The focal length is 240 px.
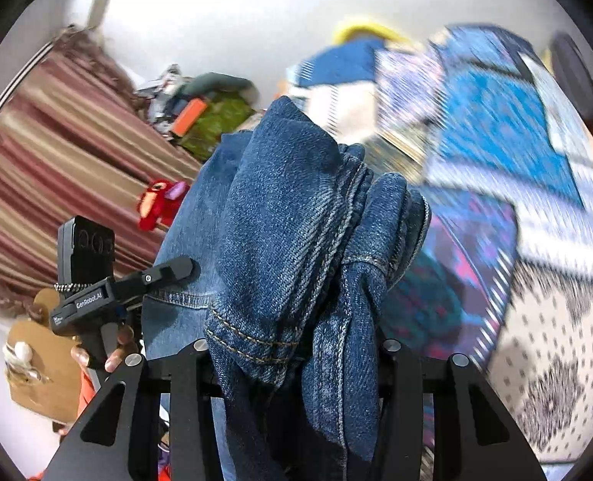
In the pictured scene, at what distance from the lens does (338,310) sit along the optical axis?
0.078 meters

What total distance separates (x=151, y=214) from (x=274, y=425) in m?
1.228

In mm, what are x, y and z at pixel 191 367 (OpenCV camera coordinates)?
(-36, 44, 68)

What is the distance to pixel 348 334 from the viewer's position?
73mm

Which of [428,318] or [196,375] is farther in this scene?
[428,318]

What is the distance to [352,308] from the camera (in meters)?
0.076

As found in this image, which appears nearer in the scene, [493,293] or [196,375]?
[196,375]

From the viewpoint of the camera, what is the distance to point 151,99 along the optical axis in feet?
4.513

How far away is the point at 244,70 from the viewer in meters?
1.283

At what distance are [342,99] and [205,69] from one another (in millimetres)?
1472

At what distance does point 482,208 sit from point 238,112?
1.712 m

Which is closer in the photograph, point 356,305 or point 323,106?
point 356,305

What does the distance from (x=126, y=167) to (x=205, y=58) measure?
0.984 m

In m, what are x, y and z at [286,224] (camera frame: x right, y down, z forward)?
(-0.004, -0.006, 0.084)

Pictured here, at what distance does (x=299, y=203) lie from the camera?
3.37 inches

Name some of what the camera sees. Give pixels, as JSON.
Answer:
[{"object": "bed", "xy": [531, 314]}]

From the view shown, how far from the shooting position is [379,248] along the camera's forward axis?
0.084m

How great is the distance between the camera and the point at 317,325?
0.258ft
